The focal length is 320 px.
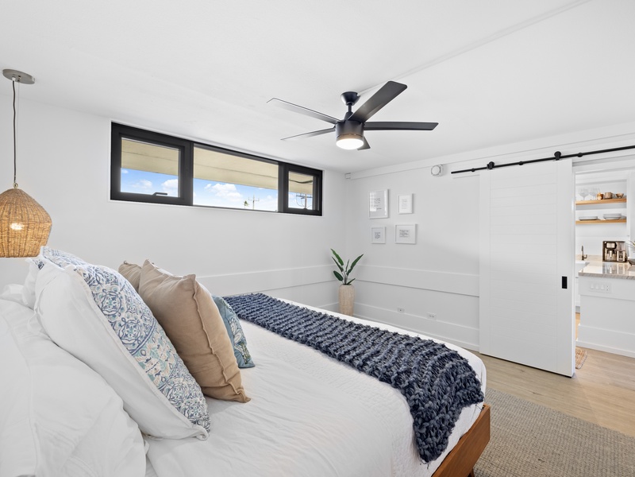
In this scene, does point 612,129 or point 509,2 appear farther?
point 612,129

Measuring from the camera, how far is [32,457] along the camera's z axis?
591mm

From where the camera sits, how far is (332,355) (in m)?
1.59

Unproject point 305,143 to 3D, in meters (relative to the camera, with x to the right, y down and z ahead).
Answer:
(-0.13, -1.04, 3.46)

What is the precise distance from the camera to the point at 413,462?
4.00ft

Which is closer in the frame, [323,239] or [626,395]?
[626,395]

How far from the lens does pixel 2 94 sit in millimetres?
2391

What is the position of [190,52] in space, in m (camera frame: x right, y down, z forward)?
(-0.73, -1.06, 1.83)

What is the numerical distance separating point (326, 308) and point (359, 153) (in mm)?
2304

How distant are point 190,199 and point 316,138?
1.48m

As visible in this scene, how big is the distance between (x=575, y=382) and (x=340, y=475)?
3122mm

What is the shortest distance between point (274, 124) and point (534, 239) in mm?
2849

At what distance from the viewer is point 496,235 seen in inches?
137

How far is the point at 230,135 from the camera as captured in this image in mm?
3260

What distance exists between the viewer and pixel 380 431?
3.68 ft

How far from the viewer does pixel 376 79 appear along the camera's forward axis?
204cm

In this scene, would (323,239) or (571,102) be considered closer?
(571,102)

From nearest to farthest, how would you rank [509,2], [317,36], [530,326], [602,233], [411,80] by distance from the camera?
[509,2] < [317,36] < [411,80] < [530,326] < [602,233]

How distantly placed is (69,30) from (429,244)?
386 centimetres

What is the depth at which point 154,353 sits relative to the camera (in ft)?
3.08

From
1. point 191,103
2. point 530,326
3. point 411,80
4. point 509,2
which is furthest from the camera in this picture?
point 530,326

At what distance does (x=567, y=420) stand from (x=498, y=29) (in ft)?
8.76

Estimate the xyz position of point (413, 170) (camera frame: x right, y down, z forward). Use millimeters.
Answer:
(1298, -920, 4252)
